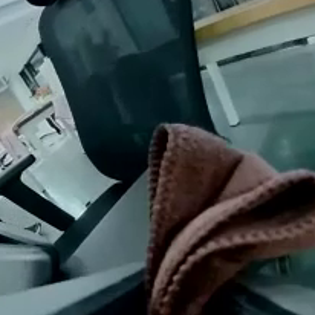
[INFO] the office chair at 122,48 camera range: 0.42 m
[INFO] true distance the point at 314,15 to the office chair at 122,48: 0.33 m
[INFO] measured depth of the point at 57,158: 3.33 m
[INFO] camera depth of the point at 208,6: 2.64 m
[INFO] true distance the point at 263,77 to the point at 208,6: 1.38 m
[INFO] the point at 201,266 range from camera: 0.08 m
